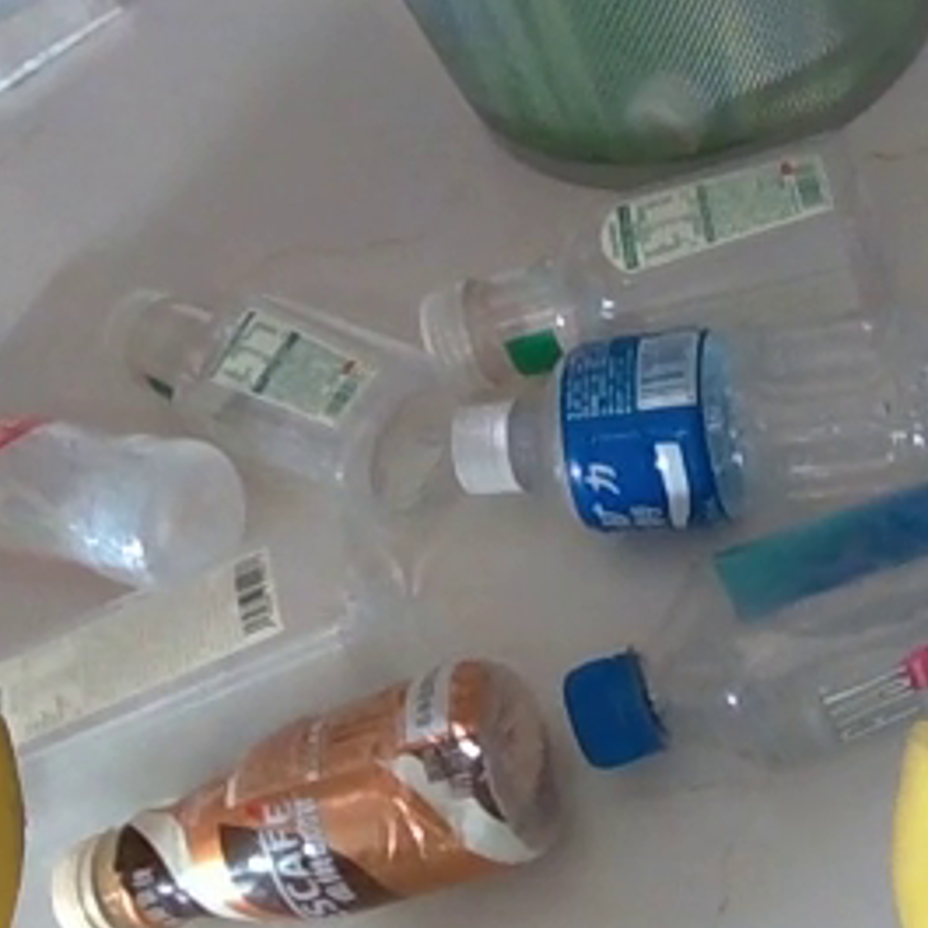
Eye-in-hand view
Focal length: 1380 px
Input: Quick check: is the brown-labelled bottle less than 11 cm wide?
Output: Yes
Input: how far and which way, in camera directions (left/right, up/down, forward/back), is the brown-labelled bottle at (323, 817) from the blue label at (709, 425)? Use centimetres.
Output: 11.4 cm left, then 10.8 cm down, then 3.0 cm back
